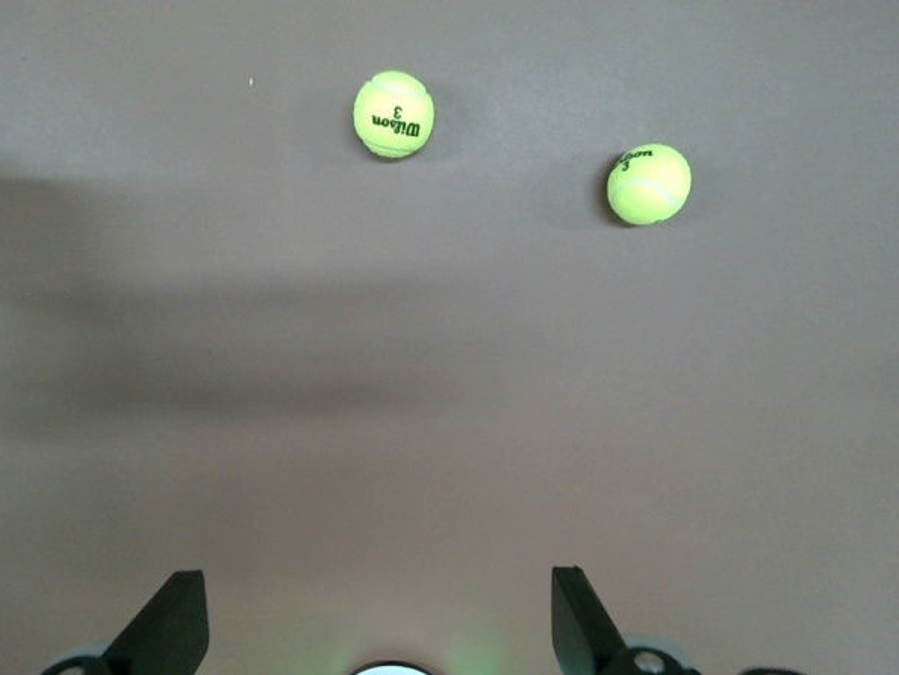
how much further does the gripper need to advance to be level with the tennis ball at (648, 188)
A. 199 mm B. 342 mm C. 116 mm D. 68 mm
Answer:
B. 342 mm
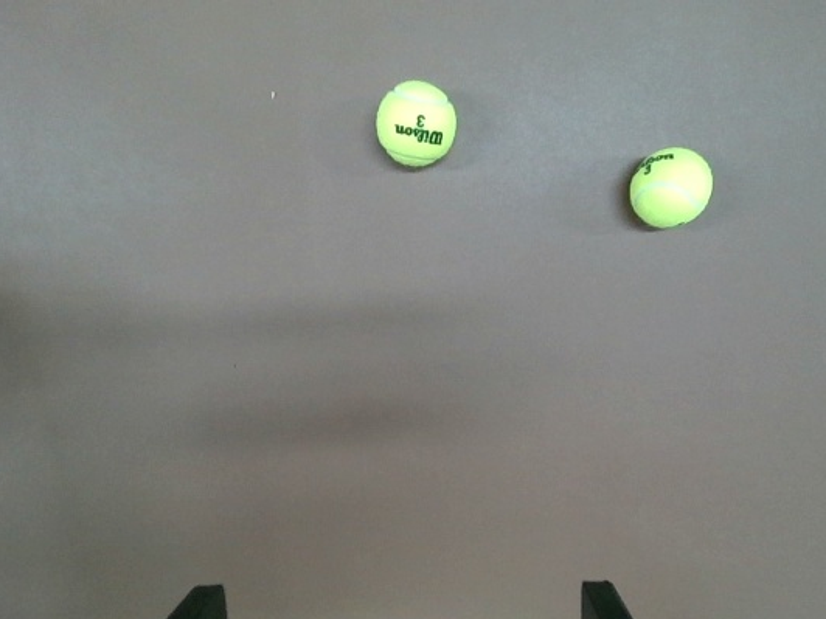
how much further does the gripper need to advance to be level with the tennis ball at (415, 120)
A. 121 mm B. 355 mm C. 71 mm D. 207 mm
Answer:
B. 355 mm
